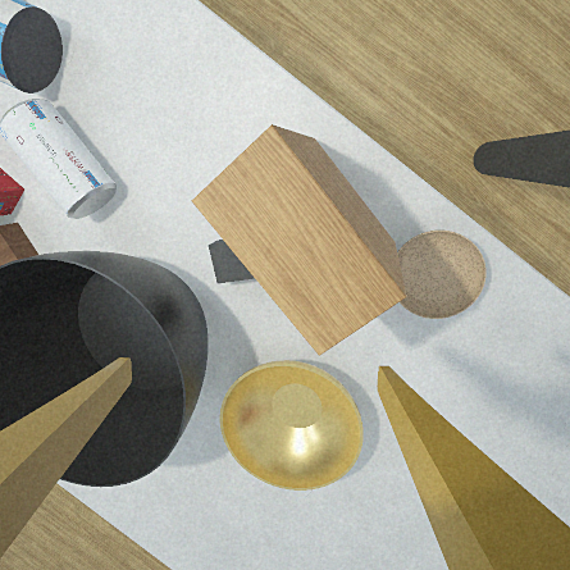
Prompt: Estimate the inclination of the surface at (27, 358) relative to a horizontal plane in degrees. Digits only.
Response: 77

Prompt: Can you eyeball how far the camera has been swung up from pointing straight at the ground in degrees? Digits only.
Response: 19

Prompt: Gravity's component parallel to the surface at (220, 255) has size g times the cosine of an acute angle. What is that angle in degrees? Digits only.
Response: 90

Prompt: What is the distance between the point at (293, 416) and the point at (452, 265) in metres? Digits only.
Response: 0.28

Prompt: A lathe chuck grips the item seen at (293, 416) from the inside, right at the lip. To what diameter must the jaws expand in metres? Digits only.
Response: 0.17

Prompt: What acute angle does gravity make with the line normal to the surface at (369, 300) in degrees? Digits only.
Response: 0

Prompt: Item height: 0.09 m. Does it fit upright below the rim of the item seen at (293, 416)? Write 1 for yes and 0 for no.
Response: 0

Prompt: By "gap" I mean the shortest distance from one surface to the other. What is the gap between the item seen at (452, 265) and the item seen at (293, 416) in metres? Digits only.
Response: 0.11

